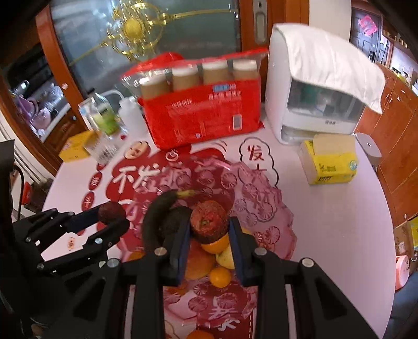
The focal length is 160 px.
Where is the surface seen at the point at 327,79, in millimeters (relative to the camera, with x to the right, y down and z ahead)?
(204, -174, 177)

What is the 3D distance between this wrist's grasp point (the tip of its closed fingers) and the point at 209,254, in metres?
0.10

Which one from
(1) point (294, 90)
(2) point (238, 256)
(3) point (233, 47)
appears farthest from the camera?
(3) point (233, 47)

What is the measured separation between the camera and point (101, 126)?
1.359 ft

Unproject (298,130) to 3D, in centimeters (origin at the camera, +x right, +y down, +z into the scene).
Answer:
(20.6, -11.3, 31.5)

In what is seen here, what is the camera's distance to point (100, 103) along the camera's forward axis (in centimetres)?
37.6

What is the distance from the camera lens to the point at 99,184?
0.37 m

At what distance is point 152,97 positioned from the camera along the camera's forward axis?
0.914ft

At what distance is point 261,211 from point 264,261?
189 millimetres

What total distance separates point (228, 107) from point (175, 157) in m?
0.17

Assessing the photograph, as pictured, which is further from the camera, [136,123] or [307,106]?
[136,123]

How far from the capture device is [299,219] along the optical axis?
26.8 cm

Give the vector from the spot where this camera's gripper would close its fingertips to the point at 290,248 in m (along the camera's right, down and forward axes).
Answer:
(0.110, 0.059, 0.055)

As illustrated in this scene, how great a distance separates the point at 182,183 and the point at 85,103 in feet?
1.74

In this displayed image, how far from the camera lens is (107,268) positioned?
2.38 inches

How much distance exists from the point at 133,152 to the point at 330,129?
51.5 centimetres

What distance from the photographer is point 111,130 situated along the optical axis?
1.459ft

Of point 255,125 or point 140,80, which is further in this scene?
point 255,125

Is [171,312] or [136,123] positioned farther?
[136,123]

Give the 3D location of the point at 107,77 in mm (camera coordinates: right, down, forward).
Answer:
(-349, -354, 380)

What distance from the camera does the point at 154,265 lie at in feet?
0.22

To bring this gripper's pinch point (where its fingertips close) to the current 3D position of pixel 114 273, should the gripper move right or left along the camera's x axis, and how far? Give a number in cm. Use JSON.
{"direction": "left", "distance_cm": 4.8}

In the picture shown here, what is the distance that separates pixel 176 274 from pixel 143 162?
0.37m

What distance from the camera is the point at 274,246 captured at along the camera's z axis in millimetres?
207

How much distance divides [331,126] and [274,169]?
6.90 inches

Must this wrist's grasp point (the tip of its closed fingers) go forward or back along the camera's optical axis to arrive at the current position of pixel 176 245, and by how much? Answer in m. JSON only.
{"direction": "back", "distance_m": 0.043}

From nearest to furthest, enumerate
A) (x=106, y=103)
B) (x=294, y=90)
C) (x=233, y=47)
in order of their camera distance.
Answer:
(x=294, y=90), (x=233, y=47), (x=106, y=103)
